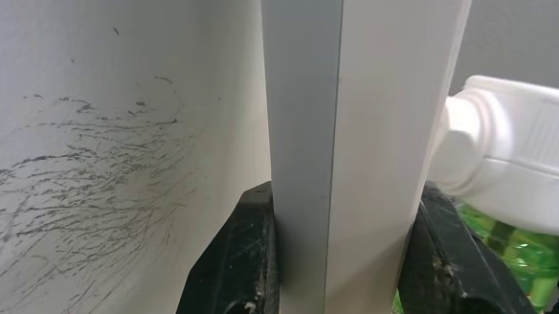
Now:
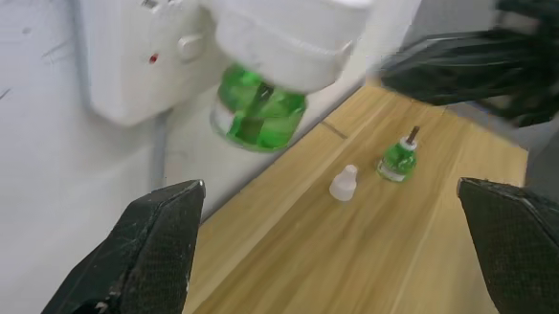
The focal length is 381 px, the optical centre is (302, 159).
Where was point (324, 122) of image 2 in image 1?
hidden
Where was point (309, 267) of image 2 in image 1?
out of view
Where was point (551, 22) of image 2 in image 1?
out of view
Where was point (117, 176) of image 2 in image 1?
out of view
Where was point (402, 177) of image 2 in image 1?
out of view
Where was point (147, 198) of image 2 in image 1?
on the gripper
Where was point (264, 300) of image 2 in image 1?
out of view
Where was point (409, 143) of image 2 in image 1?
hidden
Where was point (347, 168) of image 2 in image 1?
out of view
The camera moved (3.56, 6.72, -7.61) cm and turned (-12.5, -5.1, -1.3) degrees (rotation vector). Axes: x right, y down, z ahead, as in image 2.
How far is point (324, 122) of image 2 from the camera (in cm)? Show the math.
Same point in image 1: hidden, so can't triangulate
Depth: about 53.6 cm
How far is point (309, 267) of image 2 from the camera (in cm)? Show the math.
Same point in image 1: out of view, so can't triangulate
Depth: about 35.2 cm
